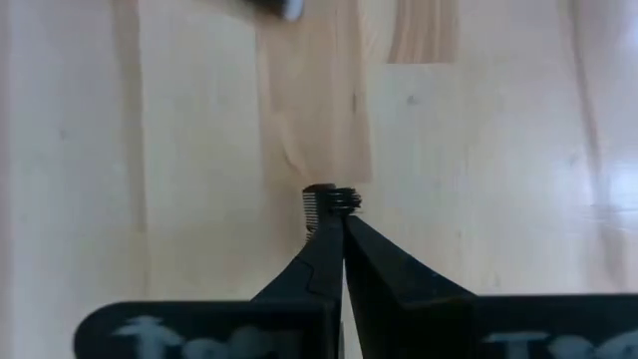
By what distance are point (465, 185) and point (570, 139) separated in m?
0.05

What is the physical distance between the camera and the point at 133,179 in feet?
0.39

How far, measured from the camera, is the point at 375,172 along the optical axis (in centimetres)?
12.9

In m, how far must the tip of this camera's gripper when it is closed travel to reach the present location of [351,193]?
0.02

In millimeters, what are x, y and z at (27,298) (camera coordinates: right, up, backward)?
(-102, -43, -113)

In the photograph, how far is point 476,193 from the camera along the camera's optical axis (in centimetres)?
13.2

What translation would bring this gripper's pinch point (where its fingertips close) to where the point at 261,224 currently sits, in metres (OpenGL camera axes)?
(-0.032, 0.000, -0.014)

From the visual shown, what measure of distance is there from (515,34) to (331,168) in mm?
100

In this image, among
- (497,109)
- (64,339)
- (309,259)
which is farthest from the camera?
(497,109)

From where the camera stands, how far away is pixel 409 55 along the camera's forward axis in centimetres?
13.3

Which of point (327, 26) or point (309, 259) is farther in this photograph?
point (327, 26)

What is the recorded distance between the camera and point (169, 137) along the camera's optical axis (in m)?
0.12

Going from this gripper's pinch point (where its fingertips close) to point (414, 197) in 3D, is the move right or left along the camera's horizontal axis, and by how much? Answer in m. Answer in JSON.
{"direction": "right", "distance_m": 0.028}

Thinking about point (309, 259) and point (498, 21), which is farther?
point (498, 21)

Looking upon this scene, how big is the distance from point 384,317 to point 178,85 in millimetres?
108

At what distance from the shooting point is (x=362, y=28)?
13.1cm

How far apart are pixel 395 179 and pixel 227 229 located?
2.66 inches

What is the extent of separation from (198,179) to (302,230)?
1.71 inches

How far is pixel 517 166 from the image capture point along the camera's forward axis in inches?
5.31

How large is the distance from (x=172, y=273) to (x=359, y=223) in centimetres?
7.2

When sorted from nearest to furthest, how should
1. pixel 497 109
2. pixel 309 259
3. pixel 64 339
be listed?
1. pixel 309 259
2. pixel 64 339
3. pixel 497 109

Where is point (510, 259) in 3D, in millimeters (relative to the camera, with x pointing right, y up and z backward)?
(80, -34, -132)

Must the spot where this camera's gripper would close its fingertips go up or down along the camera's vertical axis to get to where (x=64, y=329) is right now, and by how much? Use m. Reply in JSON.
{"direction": "down", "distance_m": 0.036}

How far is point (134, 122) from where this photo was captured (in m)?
0.12

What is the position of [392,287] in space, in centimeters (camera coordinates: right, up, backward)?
(1.4, -2.1, -6.2)

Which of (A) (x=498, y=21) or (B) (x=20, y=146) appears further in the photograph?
(A) (x=498, y=21)

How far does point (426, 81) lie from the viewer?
0.13 meters
